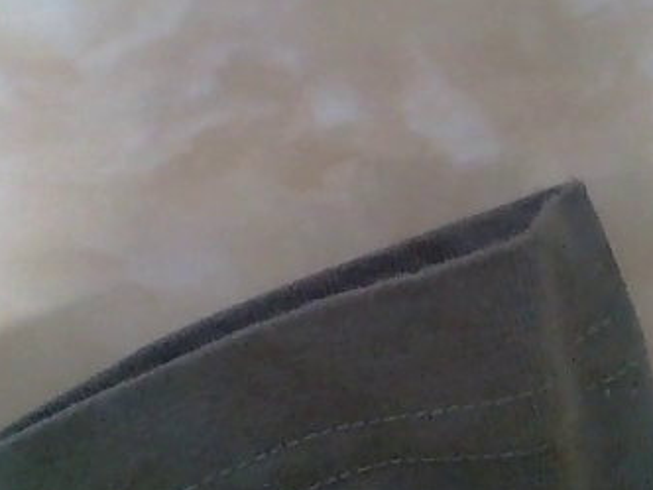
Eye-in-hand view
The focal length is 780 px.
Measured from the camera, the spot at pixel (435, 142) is 94mm away.
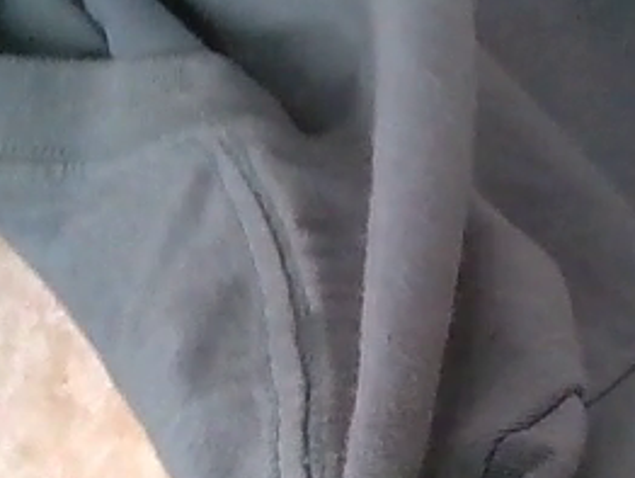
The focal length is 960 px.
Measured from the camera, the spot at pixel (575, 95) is 266mm away.
